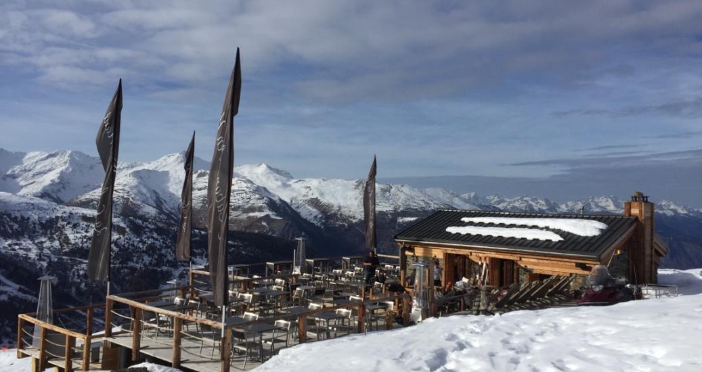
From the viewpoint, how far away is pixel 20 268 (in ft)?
238

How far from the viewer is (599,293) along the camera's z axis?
9656 mm

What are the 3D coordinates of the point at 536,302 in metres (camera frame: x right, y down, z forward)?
(4.50, 2.83, 12.12)

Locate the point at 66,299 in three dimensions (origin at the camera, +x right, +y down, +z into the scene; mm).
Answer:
(-37200, 14800, 65250)

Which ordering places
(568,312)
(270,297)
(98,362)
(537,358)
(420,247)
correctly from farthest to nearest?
(420,247)
(270,297)
(98,362)
(568,312)
(537,358)

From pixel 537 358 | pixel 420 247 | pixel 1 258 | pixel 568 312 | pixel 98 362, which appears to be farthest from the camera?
pixel 1 258

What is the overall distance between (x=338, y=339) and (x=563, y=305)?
6001 millimetres

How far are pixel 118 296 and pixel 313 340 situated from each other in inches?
190

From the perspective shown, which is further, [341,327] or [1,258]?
[1,258]

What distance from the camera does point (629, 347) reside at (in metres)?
6.75

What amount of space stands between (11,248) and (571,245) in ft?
292

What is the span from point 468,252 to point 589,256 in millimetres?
3933

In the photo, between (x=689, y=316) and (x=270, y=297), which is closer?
(x=689, y=316)

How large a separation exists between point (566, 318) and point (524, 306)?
3.48 m

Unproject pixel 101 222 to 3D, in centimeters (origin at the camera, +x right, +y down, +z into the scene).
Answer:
(-569, 83, 1139)

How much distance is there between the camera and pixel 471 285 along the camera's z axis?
46.7 ft

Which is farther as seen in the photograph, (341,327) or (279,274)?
(279,274)

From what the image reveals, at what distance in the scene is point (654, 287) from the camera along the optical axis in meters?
13.2

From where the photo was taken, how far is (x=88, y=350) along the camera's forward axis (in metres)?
10.7

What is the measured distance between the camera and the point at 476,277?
16.6m

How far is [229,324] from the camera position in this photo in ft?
28.6

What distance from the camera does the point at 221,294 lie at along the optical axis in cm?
868

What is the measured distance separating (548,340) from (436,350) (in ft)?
5.60
